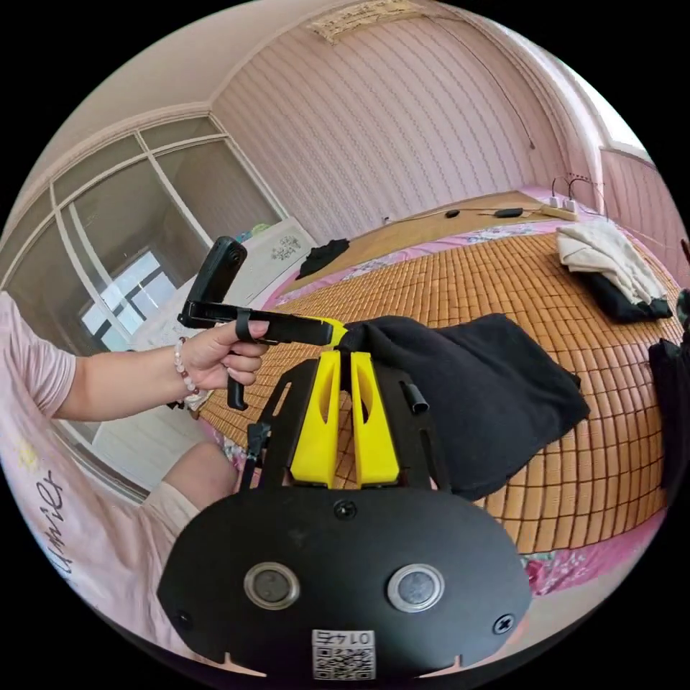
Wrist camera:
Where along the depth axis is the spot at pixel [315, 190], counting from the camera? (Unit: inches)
I'd say 57.2 in.
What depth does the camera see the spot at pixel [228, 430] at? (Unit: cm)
I'd estimate 51.5 cm.
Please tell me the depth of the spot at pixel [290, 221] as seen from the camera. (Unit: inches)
Roughly 66.0 in from the viewpoint.
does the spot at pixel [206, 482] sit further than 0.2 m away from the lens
yep
